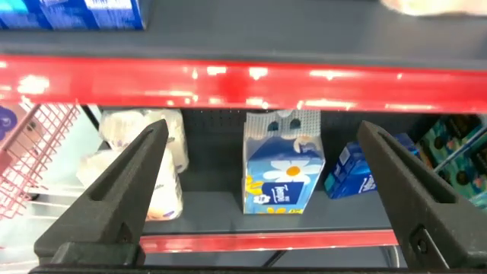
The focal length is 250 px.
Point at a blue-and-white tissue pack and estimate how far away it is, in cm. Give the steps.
Position in the image: (283, 145)
Opposite edges: (243, 162), (324, 162)
Apparent size = 324 − 243 = 81 px
True size ≈ 13.8 cm
Distance = focal length × true size ÷ apparent size = 250 × 13.8 ÷ 81 = 42.6 cm
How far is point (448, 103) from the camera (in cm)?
24.0
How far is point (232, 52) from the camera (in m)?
0.227
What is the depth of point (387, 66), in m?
0.232
